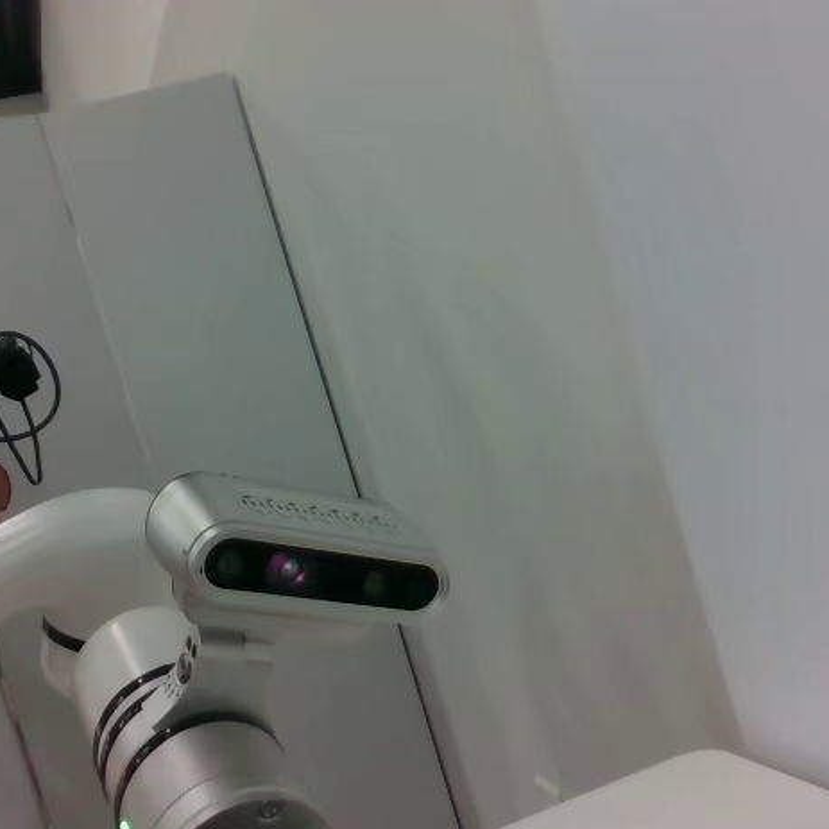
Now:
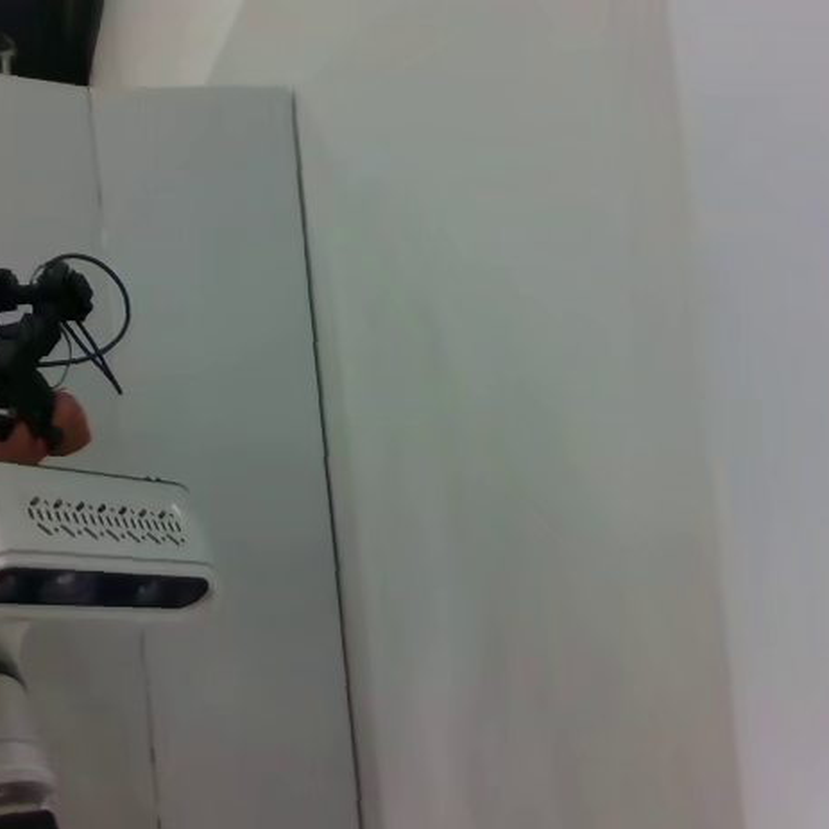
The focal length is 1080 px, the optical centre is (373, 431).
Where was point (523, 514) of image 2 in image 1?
[518, 448]
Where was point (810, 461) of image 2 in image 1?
[724, 385]
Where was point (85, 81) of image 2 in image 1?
[37, 88]
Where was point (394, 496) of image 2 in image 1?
[402, 448]
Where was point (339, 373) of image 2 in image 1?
[330, 340]
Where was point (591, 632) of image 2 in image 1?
[597, 547]
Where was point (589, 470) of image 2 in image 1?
[568, 399]
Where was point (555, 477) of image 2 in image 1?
[540, 410]
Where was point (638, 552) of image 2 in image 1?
[623, 469]
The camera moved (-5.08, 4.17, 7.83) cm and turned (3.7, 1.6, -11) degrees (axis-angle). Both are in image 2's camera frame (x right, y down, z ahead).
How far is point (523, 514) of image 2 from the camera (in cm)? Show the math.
Same point in image 1: (518, 448)
Lens distortion: small
Without the rotation = (518, 448) rotated by (-3.7, -1.6, 11) degrees = (475, 542)
Disparity in x = 475 − 523 = -48 px
Pixels from centre = 475 − 373 = 102 px
Depth = (focal length × move right − pixels from centre × move ahead) / disparity = (1080 × (-5.08) − 102 × 7.83) / (-48) = (-5486.4 − 798.66) / (-48) = -6285.06 / (-48) = 130.9 cm
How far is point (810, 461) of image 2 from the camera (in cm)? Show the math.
Same point in image 1: (724, 385)
Lens distortion: small
Without the rotation = (724, 385) rotated by (-3.7, -1.6, 11) degrees = (687, 519)
Disparity in x = 687 − 810 = -123 px
Pixels from centre = 687 − 373 = 314 px
Depth = (focal length × move right − pixels from centre × move ahead) / disparity = (1080 × (-5.08) − 314 × 7.83) / (-123) = (-5486.4 − 2458.62) / (-123) = -7945.02 / (-123) = 64.6 cm
